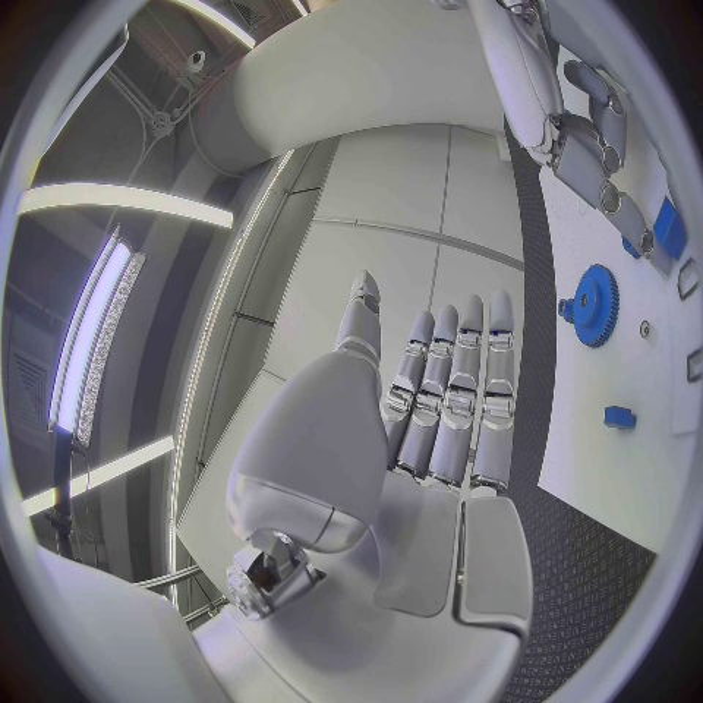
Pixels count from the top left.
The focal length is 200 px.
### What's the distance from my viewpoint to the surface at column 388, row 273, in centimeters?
The surface at column 388, row 273 sits about 99.6 centimeters away.

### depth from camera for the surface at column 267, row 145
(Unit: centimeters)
Maybe 129.8 centimeters.

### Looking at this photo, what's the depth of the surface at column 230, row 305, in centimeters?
Estimated at 180.5 centimeters.

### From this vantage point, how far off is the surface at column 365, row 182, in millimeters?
1101 millimeters.

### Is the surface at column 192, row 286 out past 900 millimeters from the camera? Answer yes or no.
Yes.

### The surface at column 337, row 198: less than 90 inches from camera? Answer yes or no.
Yes.

